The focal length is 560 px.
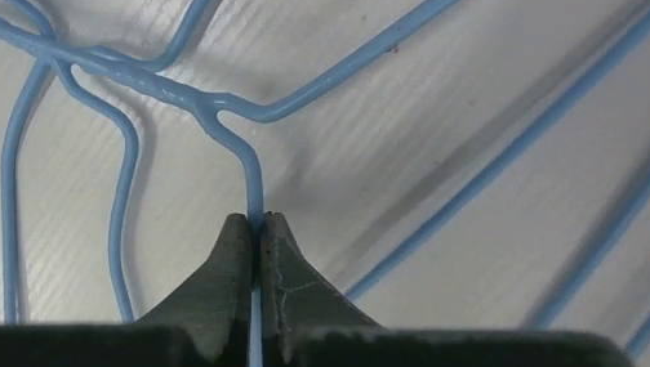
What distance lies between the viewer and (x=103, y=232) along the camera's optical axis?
17.1 cm

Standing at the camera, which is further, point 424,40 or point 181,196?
point 181,196

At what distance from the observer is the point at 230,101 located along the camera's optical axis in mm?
152

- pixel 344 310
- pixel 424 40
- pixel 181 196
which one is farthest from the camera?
pixel 181 196

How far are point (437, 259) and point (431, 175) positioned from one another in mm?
25

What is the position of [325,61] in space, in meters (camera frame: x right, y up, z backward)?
(0.000, 0.032, -0.147)

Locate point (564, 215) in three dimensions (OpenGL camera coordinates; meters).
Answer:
(0.062, -0.008, -0.154)

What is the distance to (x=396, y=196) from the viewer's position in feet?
0.515

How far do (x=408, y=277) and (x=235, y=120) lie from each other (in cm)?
6.7

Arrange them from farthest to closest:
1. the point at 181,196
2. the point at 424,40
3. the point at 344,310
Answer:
1. the point at 181,196
2. the point at 424,40
3. the point at 344,310

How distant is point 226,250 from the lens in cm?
11.2

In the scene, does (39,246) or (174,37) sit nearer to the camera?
(174,37)

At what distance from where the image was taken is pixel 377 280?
165mm

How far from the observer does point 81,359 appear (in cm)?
3.3

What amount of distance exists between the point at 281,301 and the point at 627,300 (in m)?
0.113

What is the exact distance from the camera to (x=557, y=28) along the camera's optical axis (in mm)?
139

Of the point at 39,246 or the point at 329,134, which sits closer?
the point at 329,134

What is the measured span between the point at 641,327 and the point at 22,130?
18.6 centimetres

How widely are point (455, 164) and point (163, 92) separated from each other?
0.083 m

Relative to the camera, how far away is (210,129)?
0.511ft

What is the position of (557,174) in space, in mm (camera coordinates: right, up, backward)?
(59, 3, -150)

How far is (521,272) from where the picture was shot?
0.160m

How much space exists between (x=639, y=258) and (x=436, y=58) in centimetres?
7.5
